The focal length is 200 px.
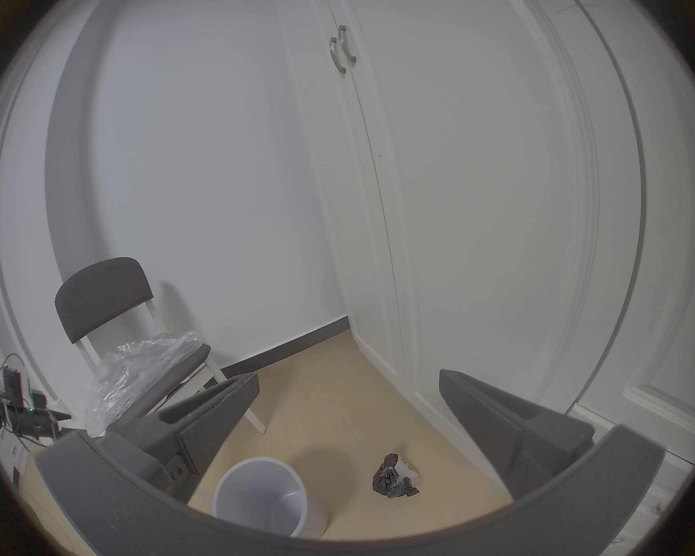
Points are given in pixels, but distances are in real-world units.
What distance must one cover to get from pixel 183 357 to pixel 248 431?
0.458 meters

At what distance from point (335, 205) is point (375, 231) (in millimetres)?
216

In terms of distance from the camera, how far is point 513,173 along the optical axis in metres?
0.159

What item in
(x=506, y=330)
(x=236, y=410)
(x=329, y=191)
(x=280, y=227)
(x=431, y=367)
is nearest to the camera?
(x=236, y=410)

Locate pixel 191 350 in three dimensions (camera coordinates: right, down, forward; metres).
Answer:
(-0.437, 0.204, 0.438)

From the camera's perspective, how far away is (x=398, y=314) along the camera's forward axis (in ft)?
1.600

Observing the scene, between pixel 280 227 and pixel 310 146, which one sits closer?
pixel 310 146

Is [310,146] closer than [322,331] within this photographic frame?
Yes

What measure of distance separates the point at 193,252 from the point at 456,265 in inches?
37.73

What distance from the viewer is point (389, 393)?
709 mm

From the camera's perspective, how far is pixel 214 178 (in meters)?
0.685

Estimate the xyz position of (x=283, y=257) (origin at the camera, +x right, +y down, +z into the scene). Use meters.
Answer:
(-0.307, -0.096, 0.908)

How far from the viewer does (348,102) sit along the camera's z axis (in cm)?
34.3

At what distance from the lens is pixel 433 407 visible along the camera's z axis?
1.543 feet

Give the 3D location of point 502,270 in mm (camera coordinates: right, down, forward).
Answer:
(201, -10, 213)

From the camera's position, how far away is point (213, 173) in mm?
677

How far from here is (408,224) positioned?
34.8 centimetres

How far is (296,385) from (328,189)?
2.774 ft

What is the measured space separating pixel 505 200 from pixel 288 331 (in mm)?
1039

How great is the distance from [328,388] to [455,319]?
0.689 meters

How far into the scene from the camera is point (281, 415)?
0.687 m

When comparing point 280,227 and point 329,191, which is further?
point 280,227

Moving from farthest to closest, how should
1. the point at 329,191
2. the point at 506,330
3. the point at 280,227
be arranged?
the point at 280,227
the point at 329,191
the point at 506,330
